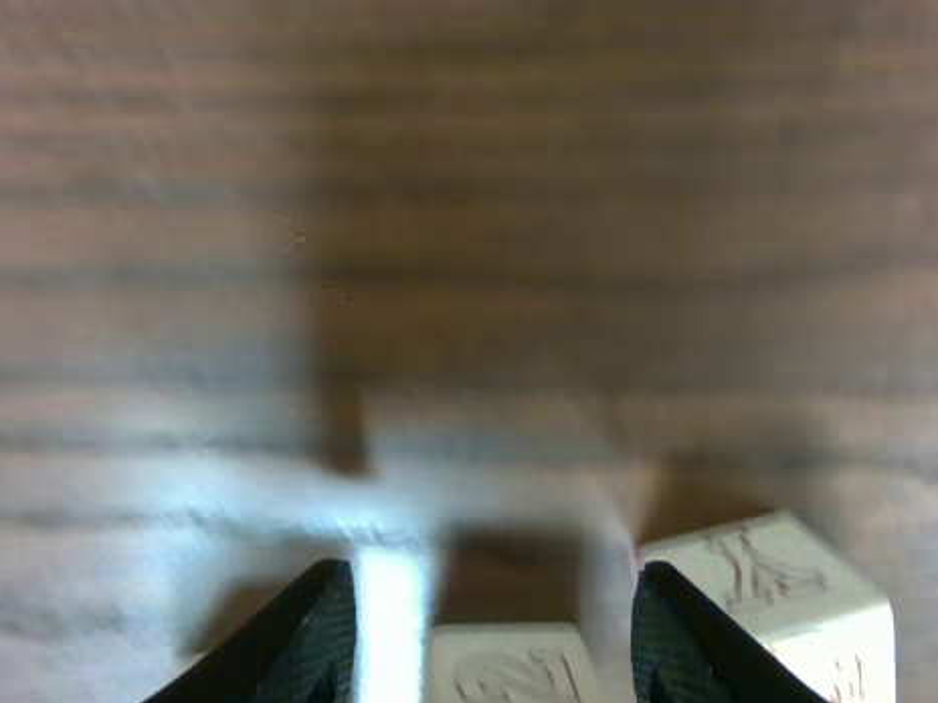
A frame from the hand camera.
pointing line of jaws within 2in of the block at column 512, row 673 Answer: yes
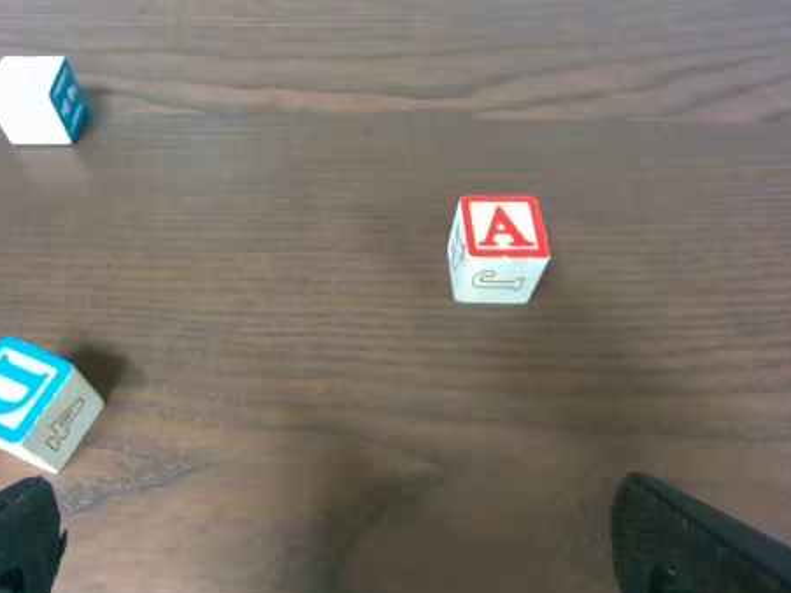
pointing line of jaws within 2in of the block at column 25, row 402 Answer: no
